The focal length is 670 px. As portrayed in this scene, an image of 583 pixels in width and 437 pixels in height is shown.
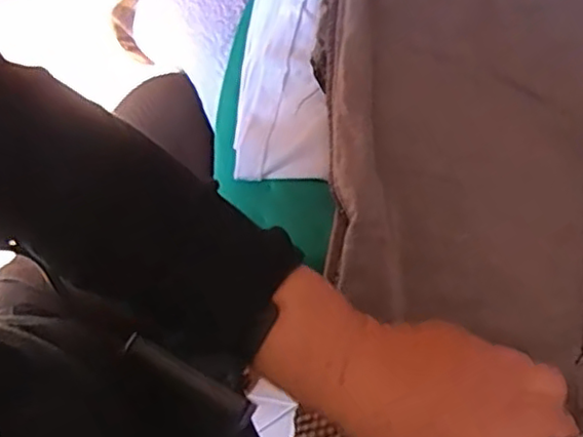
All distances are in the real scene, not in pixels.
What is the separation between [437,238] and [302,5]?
22.0 centimetres

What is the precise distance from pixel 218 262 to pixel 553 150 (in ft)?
0.788

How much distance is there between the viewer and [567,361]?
0.380 metres

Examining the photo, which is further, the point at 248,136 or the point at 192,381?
the point at 248,136

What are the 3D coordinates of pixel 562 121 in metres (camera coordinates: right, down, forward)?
(0.186, -0.066, 0.448)

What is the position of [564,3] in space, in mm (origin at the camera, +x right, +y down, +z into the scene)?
(189, -148, 458)

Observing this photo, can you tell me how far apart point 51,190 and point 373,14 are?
0.758 ft

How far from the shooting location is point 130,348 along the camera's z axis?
0.342m

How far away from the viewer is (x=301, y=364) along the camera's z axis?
311 millimetres

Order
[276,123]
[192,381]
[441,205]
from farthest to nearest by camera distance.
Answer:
1. [276,123]
2. [441,205]
3. [192,381]

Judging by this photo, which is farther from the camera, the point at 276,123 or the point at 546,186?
the point at 276,123

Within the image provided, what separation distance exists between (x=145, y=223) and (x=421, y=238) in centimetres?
16.7

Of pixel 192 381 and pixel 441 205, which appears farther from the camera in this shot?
pixel 441 205

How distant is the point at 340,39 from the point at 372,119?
6.1cm

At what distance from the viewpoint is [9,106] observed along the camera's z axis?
1.067ft

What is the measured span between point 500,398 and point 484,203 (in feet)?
0.467

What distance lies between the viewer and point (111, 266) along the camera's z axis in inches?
13.85

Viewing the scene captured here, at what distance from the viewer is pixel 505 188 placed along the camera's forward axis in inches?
16.68

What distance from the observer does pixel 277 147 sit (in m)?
0.477

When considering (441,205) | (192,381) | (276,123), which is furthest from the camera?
(276,123)

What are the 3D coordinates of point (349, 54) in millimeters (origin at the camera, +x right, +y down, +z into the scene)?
(38, -105, 434)

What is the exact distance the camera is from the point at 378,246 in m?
0.406

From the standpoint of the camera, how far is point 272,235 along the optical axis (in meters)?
0.359
